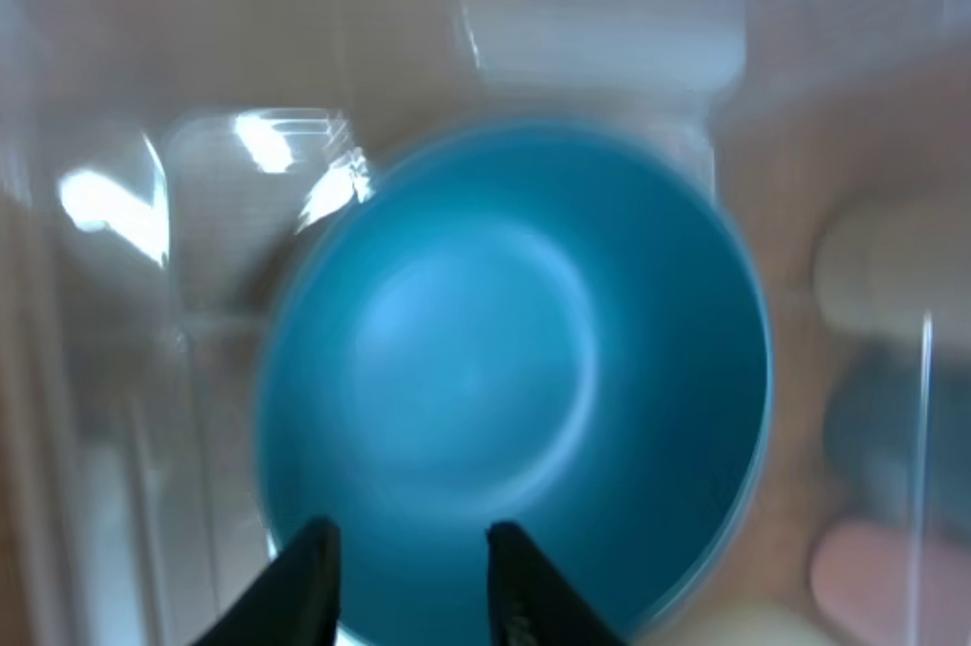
side-to-side offset of the blue bowl near (x=518, y=373) from fingertips
Answer: right 1.6 inches
How far ahead of your fingertips is the blue bowl near (x=518, y=373), counting only the way the gripper faces?
Answer: 5.3 inches
